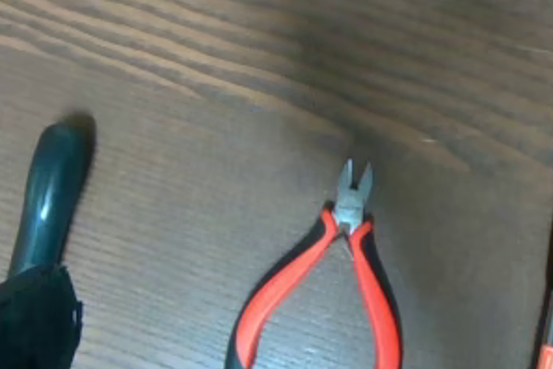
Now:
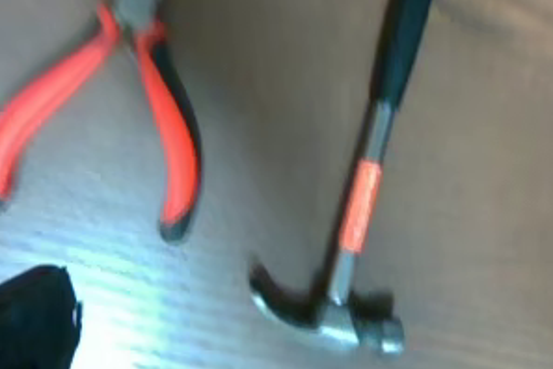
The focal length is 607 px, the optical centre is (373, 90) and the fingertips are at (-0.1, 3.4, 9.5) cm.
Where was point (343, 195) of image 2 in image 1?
out of view
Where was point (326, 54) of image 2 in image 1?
[505, 245]
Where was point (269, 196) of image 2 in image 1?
out of view
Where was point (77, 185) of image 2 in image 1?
[301, 360]
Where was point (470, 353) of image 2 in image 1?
out of view
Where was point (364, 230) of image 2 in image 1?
out of view
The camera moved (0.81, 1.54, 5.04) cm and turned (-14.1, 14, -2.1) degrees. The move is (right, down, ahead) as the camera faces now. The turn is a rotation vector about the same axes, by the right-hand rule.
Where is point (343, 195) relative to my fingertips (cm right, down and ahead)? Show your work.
In image 1: out of view, so can't triangulate
Estimated depth ~ 25.5 cm
Right of the camera = (x - centre x) * depth / focal length = (343 - 373) * 25.5 / 607 = -1.3 cm
Down from the camera = (y - centre y) * depth / focal length = (195 - 90) * 25.5 / 607 = 4.4 cm
Offset = (right, down, depth) - fingertips = (-1.3, 4.4, 25.5) - (-0.1, 3.4, 9.5) = (-1.2, 1.0, 16.0) cm
Between the fingers? no
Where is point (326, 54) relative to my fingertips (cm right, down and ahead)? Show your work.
In image 1: (505, 245)
Lens distortion: small
With the camera's turn undone = (505, 245) rotated by (14.1, -14, 2.1) degrees = (349, 92)
Disparity in y = 92 - 54 = 38 px
Pixels from centre = 92 - 90 = 2 px
Depth = (focal length * move down - pixels from centre * move ahead) / disparity = (607 * 1.54 - 2 * 5.04) / 38 = (934.78 - 10.08) / 38 = 924.7 / 38 = 24.3 cm
Right of the camera = (x - centre x) * depth / focal length = (326 - 373) * 24.3 / 607 = -1.9 cm
Down from the camera = (y - centre y) * depth / focal length = (54 - 90) * 24.3 / 607 = -1.4 cm
Offset = (right, down, depth) - fingertips = (-1.9, -1.4, 24.3) - (-0.1, 3.4, 9.5) = (-1.8, -4.8, 14.8) cm
Between the fingers? no
